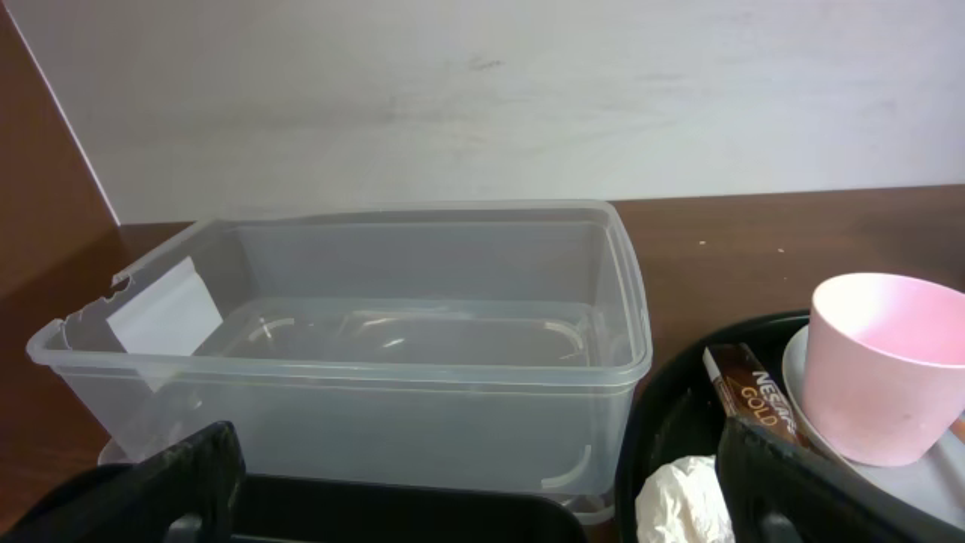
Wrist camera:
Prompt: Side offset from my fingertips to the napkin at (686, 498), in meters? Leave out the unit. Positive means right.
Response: 0.088

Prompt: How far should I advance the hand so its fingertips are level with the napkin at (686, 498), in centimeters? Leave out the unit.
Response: 7.4

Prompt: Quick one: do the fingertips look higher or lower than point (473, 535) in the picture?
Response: higher

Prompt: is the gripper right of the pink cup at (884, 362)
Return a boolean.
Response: false

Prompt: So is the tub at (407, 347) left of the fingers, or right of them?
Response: left

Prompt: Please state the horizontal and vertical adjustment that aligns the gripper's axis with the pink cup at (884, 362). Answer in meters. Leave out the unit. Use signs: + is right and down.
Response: (0.183, 0.062)

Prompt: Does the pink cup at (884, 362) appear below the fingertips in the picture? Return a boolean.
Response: false

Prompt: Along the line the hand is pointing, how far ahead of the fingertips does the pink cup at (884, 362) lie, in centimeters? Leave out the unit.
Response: 11.0

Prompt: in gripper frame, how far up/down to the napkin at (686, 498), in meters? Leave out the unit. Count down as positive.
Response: 0.106

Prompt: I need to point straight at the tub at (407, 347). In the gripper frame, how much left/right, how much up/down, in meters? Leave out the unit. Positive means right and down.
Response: (-0.059, 0.149)

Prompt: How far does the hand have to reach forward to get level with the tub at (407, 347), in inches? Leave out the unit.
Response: 9.8

